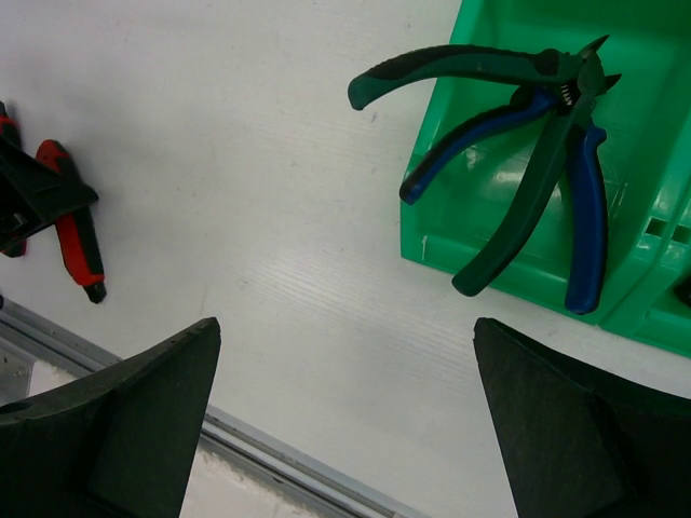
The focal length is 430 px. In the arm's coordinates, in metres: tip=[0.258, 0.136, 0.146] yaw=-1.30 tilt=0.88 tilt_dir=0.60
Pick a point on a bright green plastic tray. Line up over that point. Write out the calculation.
Bright green plastic tray: at (432, 243)
Going straight down, the gripper lands at: (429, 289)
Offset right in the image: about 0.011 m
Offset up in the image: about 0.031 m
Image right, in the arm's axes = (cos(yaw), sin(yaw)) = (cos(-1.30), sin(-1.30)) = (0.267, -0.964)
Image up, in the arm's axes = (-sin(yaw), cos(yaw)) = (0.964, 0.267)
Move = offset right * image right + offset up * image up = 0.011 * (0.267, -0.964) + 0.031 * (0.964, 0.267) = (0.033, -0.002) m
Goal = tip + move = (0.258, 0.136) + (0.033, -0.002) = (0.291, 0.134) m
Distance to move = sqrt(0.033^2 + (-0.002)^2) = 0.033 m
Already lined up (within 0.02 m)? 0.033 >= 0.02, so no
